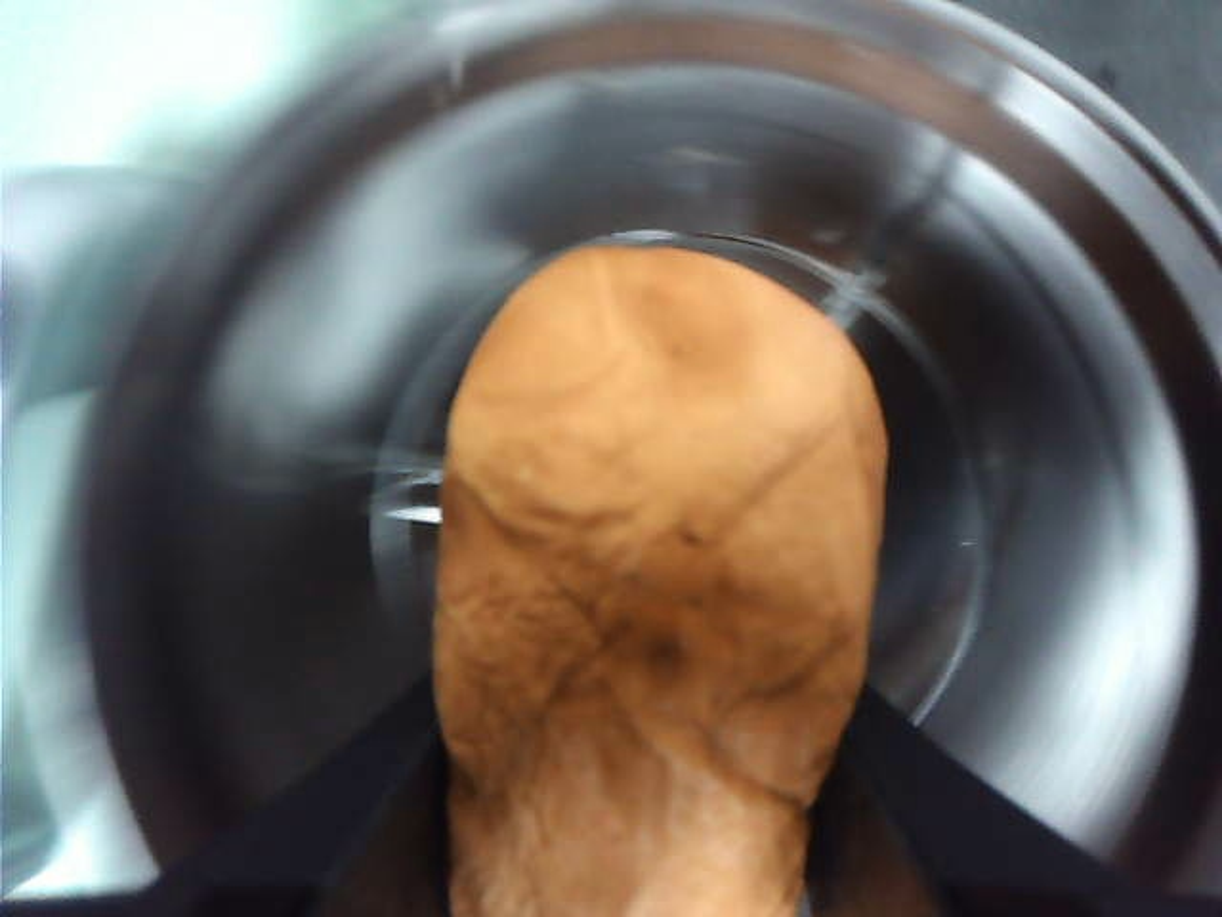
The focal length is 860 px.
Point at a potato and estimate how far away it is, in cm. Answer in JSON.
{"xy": [669, 449], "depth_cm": 8.4}
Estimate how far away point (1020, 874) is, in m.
0.068
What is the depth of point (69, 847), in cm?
18.7
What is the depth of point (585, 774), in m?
0.087
